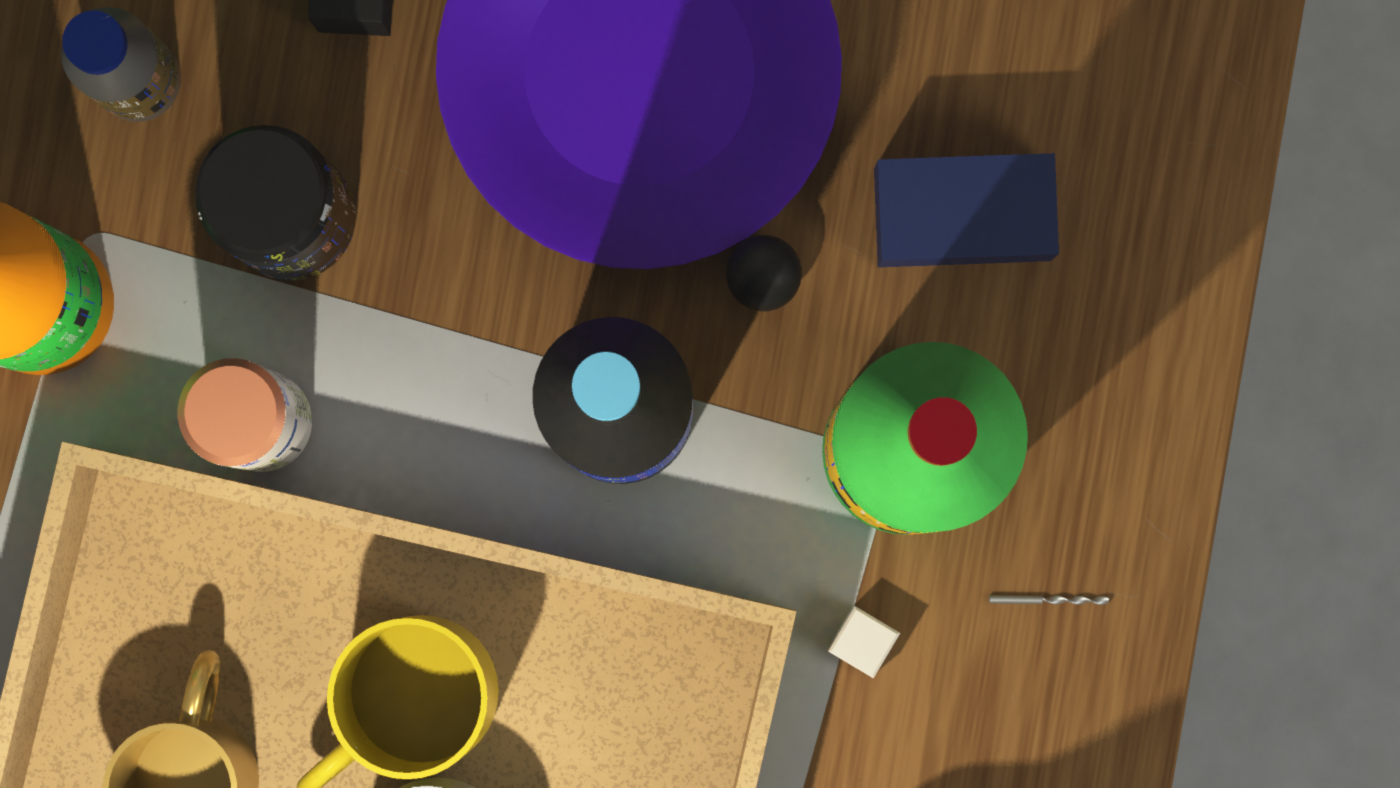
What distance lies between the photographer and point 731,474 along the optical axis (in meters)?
1.991

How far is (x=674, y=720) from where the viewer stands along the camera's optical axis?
1983 millimetres

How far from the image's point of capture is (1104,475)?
1992 millimetres

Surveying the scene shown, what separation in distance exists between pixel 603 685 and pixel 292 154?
33.4 centimetres

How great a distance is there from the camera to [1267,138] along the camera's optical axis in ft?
6.560

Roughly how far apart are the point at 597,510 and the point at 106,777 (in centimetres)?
29.2

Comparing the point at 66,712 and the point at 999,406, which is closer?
the point at 999,406

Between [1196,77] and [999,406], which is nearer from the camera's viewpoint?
[999,406]

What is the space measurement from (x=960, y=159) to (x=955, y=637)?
9.86 inches

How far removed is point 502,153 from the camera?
6.514ft

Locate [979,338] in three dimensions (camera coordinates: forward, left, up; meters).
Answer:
(1.995, -0.147, 0.029)

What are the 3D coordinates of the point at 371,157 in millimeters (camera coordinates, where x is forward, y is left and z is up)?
(2000, 173, 124)

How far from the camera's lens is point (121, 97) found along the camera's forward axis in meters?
1.903

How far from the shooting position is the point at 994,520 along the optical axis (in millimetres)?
1991

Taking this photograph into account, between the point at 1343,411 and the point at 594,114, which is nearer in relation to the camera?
the point at 594,114

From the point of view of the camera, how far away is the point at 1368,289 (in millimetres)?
2935

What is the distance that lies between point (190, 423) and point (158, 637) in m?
0.173
